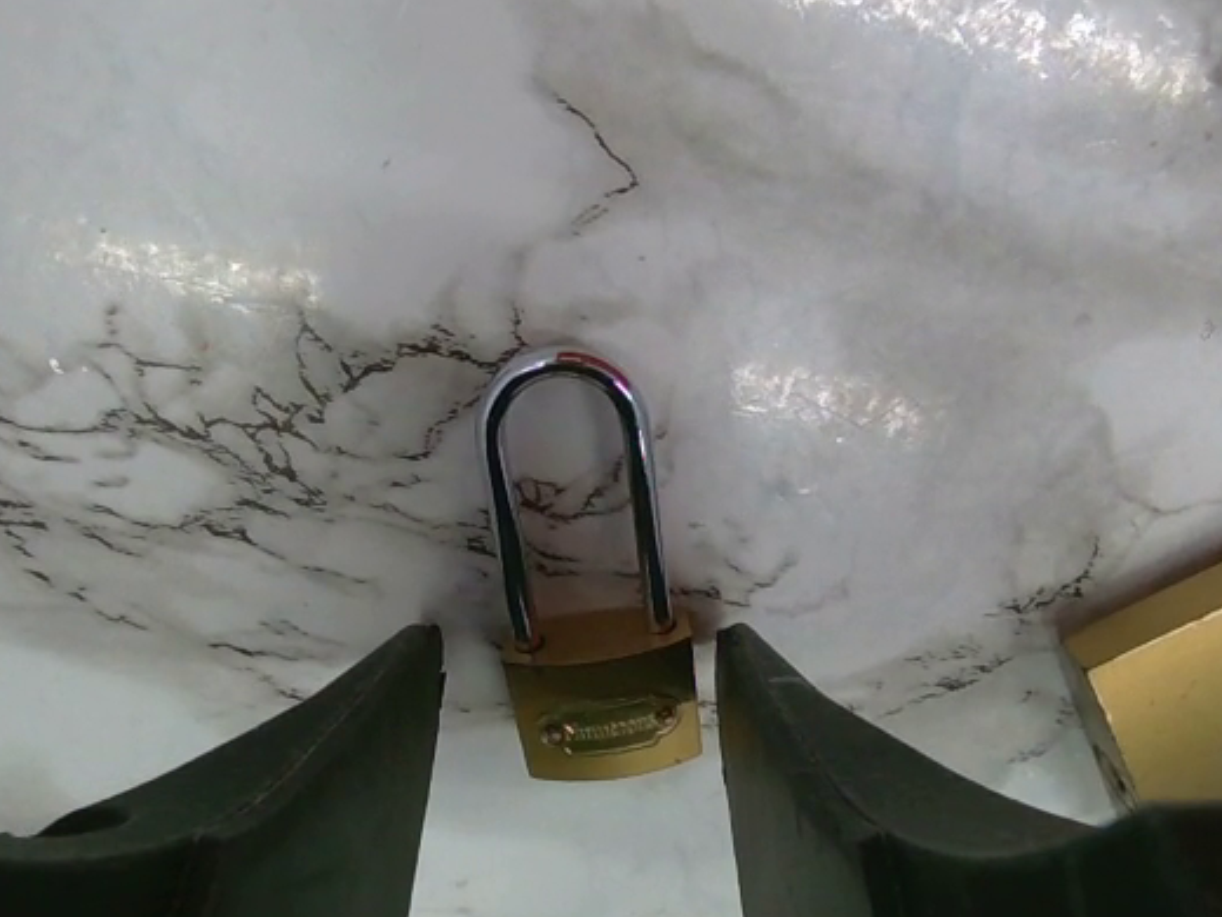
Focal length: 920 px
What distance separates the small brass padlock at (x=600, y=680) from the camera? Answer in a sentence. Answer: The small brass padlock at (x=600, y=680) sits about 5.8 in away.
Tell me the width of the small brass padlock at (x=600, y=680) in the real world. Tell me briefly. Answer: Best guess: 1.0 in.
